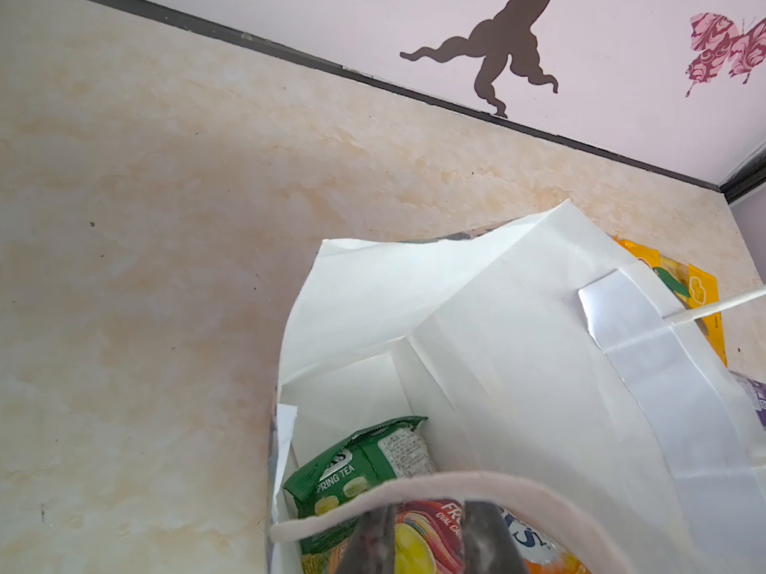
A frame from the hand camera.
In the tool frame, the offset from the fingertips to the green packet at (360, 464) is 48 millimetres to the left, 170 millimetres down and 165 millimetres forward.
